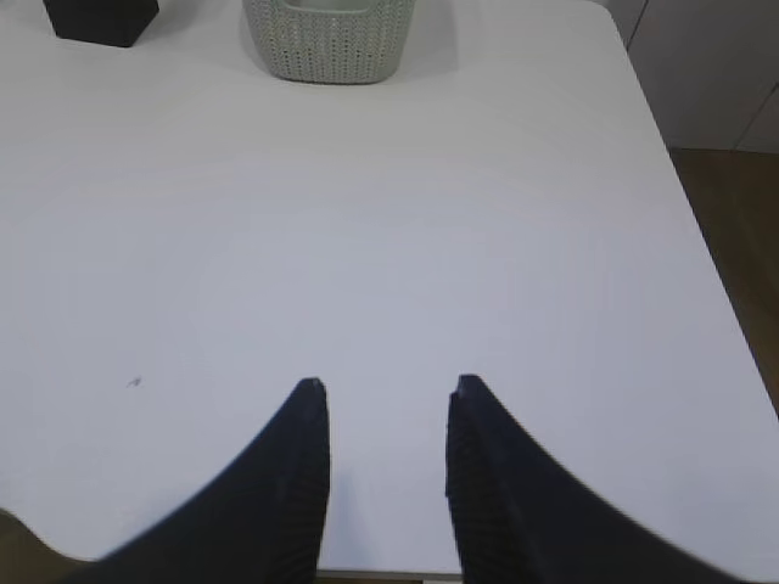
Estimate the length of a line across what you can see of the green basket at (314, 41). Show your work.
Physical size ≈ 12.9 cm
Edges: (255, 41), (404, 41)
Size in pixels = 404 − 255 = 149 px
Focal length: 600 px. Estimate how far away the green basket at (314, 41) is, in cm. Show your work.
Depth = focal length × physical size / size in pixels = 600 × 12.9 / 149 = 51.9 cm
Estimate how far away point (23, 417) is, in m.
0.34
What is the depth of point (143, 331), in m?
0.38
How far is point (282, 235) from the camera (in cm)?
43.2
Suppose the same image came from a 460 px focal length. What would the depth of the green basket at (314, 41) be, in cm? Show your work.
Depth = focal length × physical size / size in pixels = 460 × 12.9 / 149 = 39.8 cm
